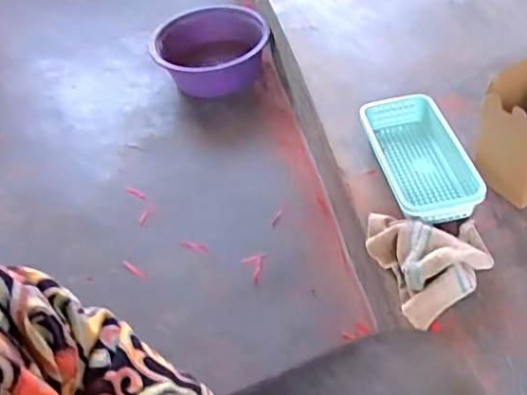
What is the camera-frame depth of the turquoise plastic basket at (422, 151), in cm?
90.2
